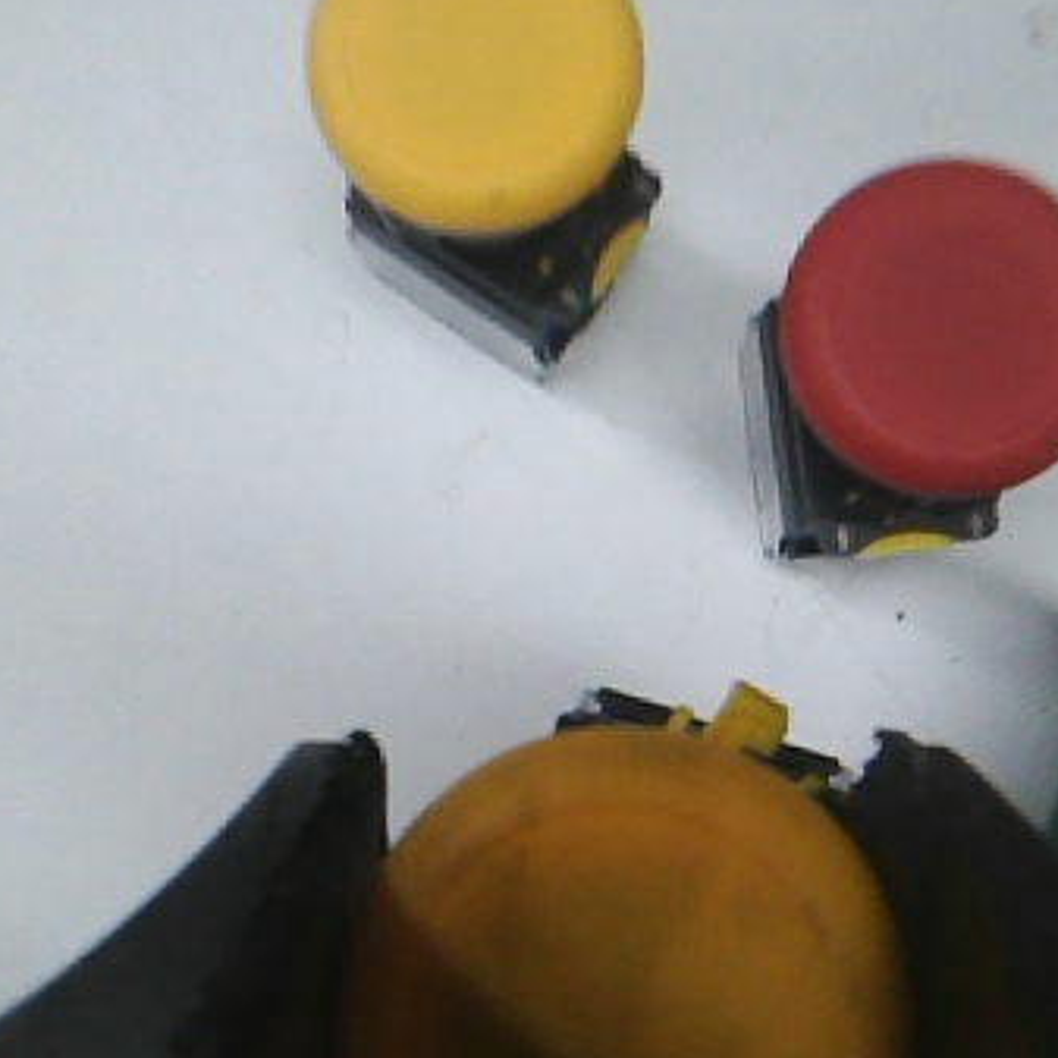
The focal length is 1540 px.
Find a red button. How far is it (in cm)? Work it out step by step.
Pixel: (949, 312)
Edge pixels: (949, 161), (949, 494)
Size in the image = 494 - 161 = 333 px
True size ≈ 3.8 cm
Depth = focal length × true size / size in the image = 1540 × 3.8 / 333 = 17.6 cm
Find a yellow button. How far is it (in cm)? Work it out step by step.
Pixel: (475, 29)
Edge pixels: (309, 64), (642, 64)
Size in the image = 642 - 309 = 333 px
True size ≈ 3.8 cm
Depth = focal length × true size / size in the image = 1540 × 3.8 / 333 = 17.6 cm
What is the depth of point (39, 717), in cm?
23.8
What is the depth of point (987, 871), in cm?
10.1
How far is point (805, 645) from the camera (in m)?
0.24
